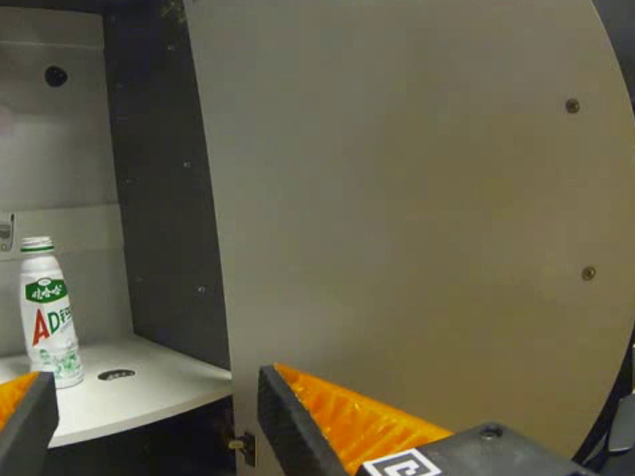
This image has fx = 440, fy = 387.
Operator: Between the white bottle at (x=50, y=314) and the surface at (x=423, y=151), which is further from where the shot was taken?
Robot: That's the white bottle at (x=50, y=314).
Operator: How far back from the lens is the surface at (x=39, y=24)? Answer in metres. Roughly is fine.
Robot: Depth: 0.48 metres.
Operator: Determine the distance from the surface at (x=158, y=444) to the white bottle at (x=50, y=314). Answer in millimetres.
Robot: Looks like 352 millimetres.
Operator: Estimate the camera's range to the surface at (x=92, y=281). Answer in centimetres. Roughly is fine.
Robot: The depth is 58 centimetres.
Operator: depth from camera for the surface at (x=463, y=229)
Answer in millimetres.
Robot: Its depth is about 265 millimetres.
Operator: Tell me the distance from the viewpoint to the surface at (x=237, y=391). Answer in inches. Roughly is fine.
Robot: I'd estimate 17 inches.
